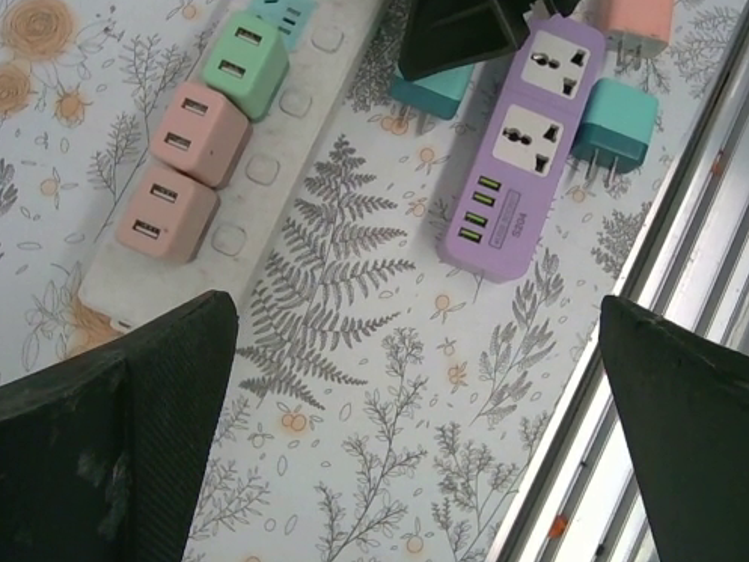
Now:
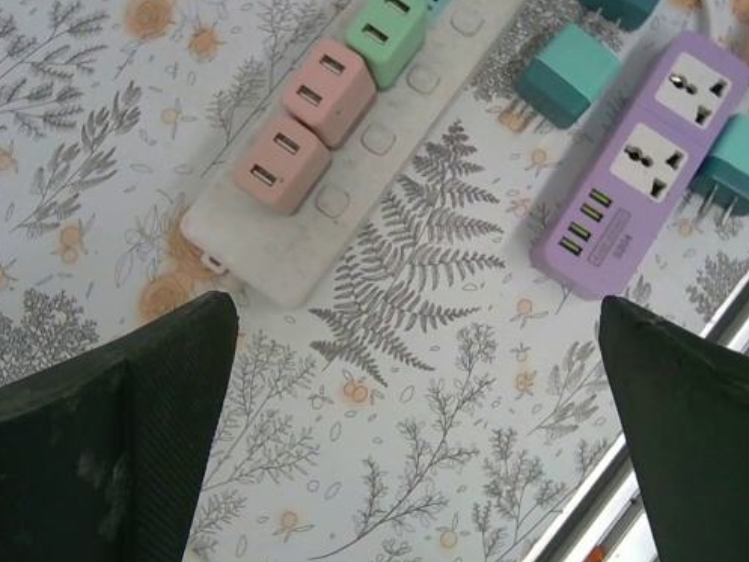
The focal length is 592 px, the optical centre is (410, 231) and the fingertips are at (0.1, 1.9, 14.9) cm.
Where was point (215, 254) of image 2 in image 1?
[123, 317]
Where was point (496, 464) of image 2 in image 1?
[446, 460]
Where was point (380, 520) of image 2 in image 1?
[344, 542]
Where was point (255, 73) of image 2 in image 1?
[130, 127]
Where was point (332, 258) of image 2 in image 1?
[241, 295]
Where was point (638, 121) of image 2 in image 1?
[510, 103]
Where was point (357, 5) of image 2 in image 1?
[214, 42]
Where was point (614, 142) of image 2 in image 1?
[491, 128]
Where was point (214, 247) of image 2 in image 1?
[120, 311]
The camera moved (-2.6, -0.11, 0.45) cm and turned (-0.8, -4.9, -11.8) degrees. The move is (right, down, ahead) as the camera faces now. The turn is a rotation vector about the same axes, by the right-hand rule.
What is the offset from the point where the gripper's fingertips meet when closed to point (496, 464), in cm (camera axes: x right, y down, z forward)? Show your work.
Match in image 1: (446, 460)
Lens distortion: small
Corrected for the turn = (446, 460) rotated by (0.8, 4.9, 11.8) degrees = (450, 460)
Disparity in x = 450 - 496 = -46 px
Pixels from centre = 450 - 410 = 40 px
Depth = (focal length * move right - pixels from centre * move ahead) / disparity = (592 * (-2.6) - 40 * 0.45) / (-46) = (-1539.2 - 18) / (-46) = -1557.2 / (-46) = 33.9 cm
Right of the camera = (x - centre x) * depth / focal length = (496 - 410) * 33.9 / 592 = 4.9 cm
Down from the camera = (y - centre y) * depth / focal length = (464 - 231) * 33.9 / 592 = 13.3 cm
Offset = (right, down, depth) - fingertips = (4.9, 13.3, 33.9) - (0.1, 1.9, 14.9) = (4.8, 11.4, 19.0) cm
Would the fingertips close on that exact spot? no
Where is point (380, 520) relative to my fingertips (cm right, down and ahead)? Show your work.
Match in image 1: (344, 542)
Lens distortion: small
Corrected for the turn = (344, 542) rotated by (0.8, 4.9, 11.8) degrees = (335, 514)
Disparity in x = 335 - 380 = -45 px
Pixels from centre = 335 - 410 = -75 px
Depth = (focal length * move right - pixels from centre * move ahead) / disparity = (592 * (-2.6) - (-75) * 0.45) / (-45) = (-1539.2 - (-33.75)) / (-45) = -1505.45 / (-45) = 33.5 cm
Right of the camera = (x - centre x) * depth / focal length = (380 - 410) * 33.5 / 592 = -1.7 cm
Down from the camera = (y - centre y) * depth / focal length = (520 - 231) * 33.5 / 592 = 16.4 cm
Offset = (right, down, depth) - fingertips = (-1.7, 16.4, 33.5) - (0.1, 1.9, 14.9) = (-1.8, 14.5, 18.6) cm
Would the fingertips close on that exact spot? no
